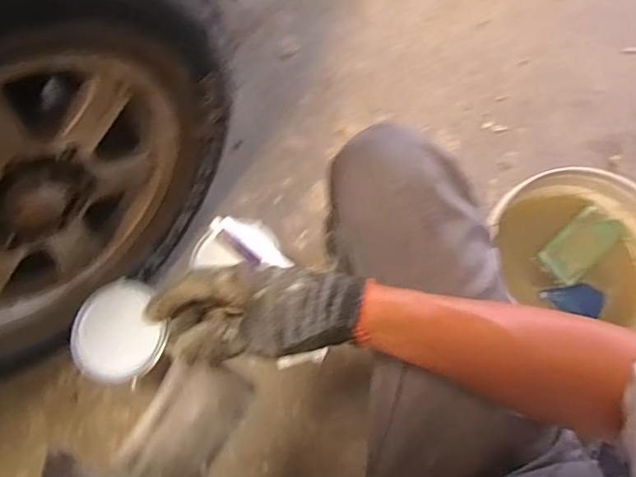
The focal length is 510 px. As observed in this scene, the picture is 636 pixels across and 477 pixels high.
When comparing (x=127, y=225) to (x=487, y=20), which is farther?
(x=487, y=20)

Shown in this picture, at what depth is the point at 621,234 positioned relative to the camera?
2.551ft

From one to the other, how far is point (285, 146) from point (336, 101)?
14.4 centimetres

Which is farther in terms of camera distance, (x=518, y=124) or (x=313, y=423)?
(x=518, y=124)

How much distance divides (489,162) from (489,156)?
1.6cm

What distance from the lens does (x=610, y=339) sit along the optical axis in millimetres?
350

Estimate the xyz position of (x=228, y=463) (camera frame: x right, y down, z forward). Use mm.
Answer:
(-135, 338, 771)

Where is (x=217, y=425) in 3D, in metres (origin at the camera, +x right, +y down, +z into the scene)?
(-0.076, 0.141, 0.388)

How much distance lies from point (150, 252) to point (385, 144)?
0.511 metres

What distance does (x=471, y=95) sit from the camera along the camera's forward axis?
106.5cm

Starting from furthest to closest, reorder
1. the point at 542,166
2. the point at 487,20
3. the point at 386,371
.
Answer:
the point at 487,20 > the point at 542,166 > the point at 386,371

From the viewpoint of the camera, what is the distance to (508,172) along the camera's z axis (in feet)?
3.265

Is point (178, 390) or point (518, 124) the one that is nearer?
point (178, 390)

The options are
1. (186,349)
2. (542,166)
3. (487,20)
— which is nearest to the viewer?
(186,349)

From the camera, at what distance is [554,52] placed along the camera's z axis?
107.7cm

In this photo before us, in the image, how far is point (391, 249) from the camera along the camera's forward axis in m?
0.460

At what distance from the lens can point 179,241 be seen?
89.3cm

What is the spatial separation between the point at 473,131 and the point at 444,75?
0.460 ft

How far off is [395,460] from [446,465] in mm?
44

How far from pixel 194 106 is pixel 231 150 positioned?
283 mm

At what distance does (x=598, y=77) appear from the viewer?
1055 mm

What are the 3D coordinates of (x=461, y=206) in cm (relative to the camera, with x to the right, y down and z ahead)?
(13.1, -2.9, 47.1)

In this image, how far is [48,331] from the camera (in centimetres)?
78.0
